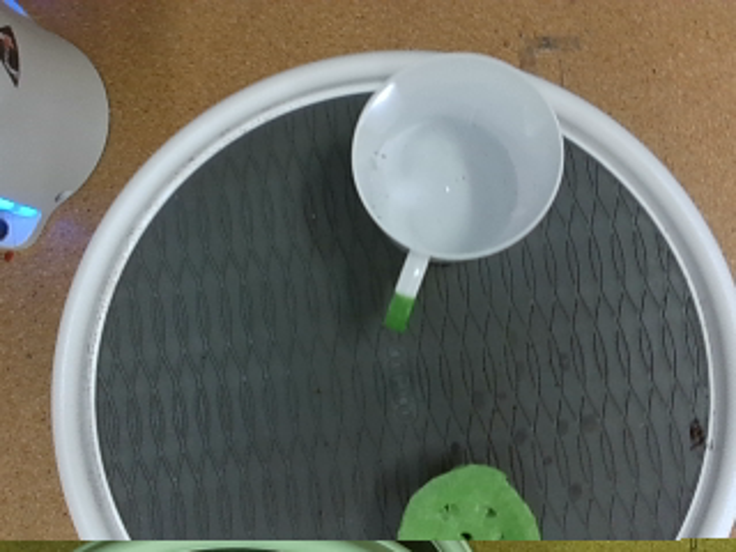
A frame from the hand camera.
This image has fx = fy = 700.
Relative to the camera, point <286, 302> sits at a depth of 32.0 cm.
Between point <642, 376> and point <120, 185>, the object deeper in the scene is point <120, 185>.
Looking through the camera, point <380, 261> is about 32.1 cm away.
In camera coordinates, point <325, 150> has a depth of 32.5 cm.
